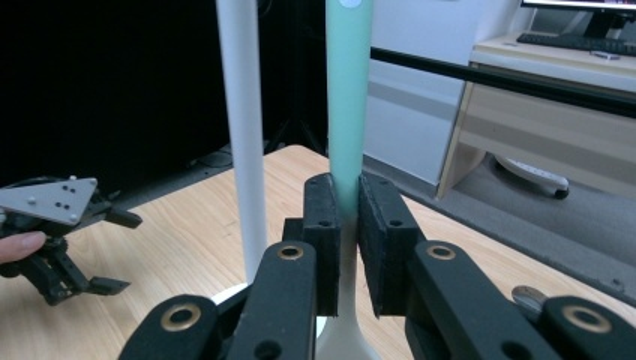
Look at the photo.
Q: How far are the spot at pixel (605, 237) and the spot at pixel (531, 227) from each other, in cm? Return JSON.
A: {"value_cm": 31.5}
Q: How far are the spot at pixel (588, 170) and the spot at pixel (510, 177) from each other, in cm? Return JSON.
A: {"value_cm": 71.7}
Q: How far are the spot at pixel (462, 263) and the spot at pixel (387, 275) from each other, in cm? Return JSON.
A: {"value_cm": 1.9}
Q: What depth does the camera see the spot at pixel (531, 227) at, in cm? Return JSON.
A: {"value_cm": 152.4}
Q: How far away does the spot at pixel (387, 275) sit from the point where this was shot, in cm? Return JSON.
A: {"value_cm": 7.8}
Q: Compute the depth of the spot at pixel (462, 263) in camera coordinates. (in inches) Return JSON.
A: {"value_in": 2.6}
